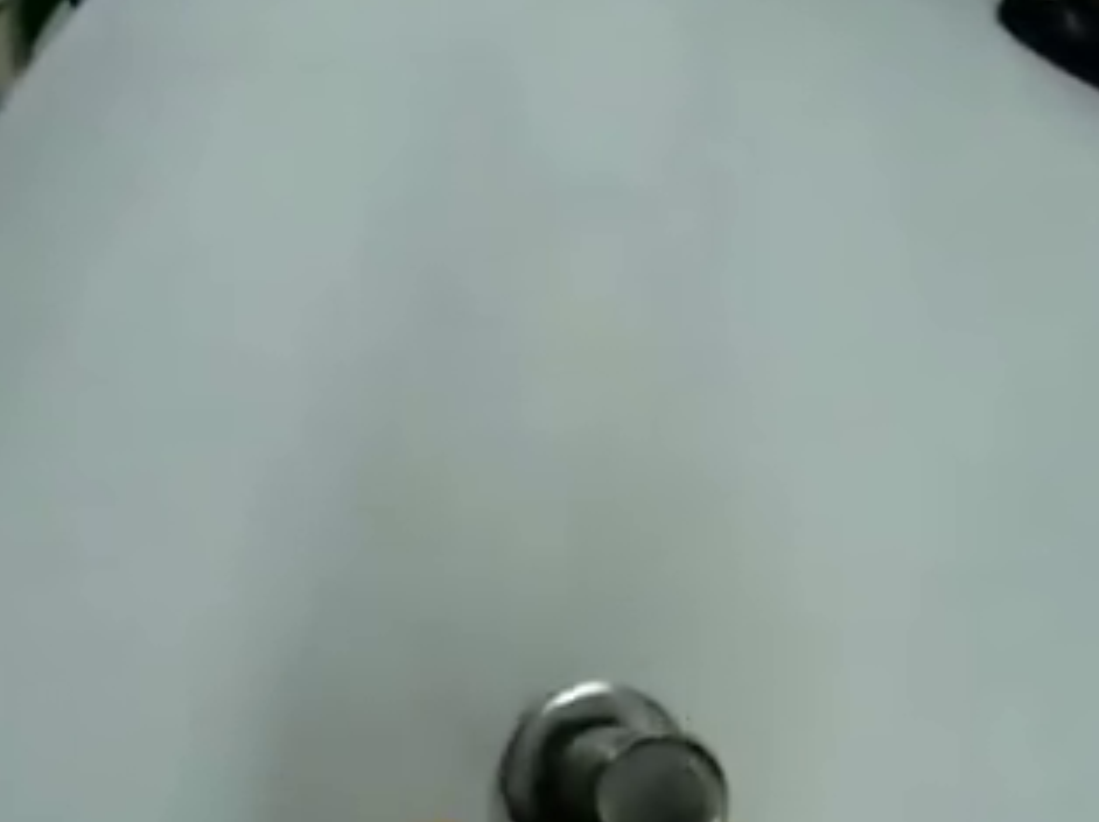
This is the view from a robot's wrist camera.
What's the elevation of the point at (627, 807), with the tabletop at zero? 61 millimeters
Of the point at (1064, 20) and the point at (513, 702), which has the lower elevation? the point at (513, 702)
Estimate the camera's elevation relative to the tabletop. 152 millimeters
